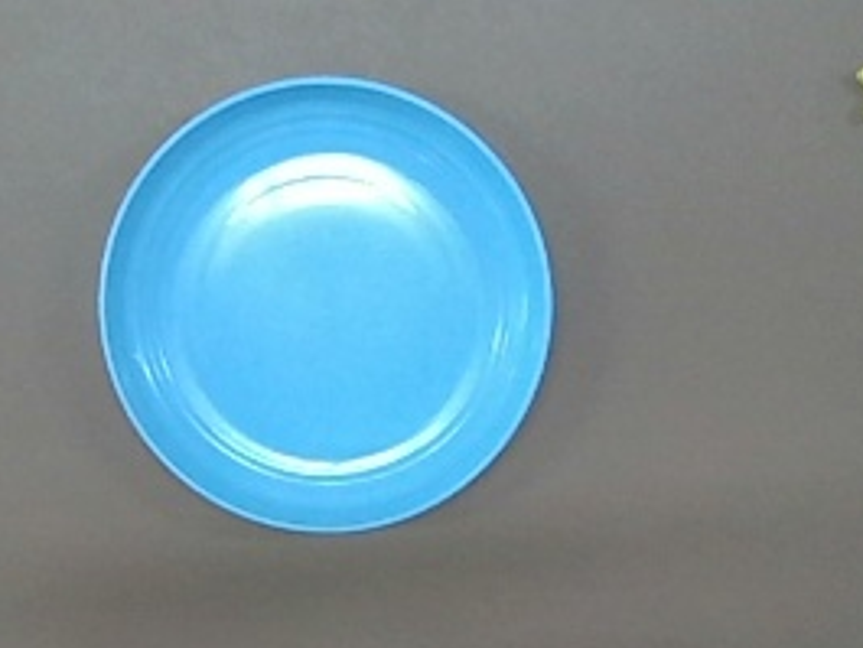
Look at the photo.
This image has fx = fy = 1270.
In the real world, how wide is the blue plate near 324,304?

19.6 cm

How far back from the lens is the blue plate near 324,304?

56.7 cm

